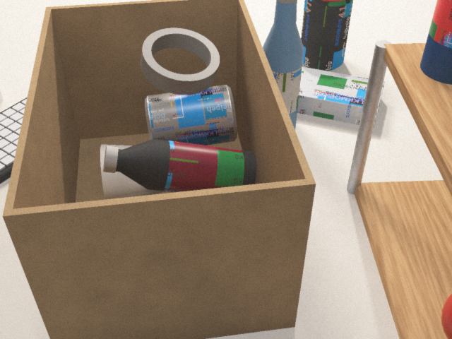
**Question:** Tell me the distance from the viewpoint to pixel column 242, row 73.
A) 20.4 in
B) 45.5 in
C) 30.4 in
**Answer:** C

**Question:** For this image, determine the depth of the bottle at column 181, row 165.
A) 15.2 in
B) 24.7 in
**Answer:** B

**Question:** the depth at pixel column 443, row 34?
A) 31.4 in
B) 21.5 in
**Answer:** B

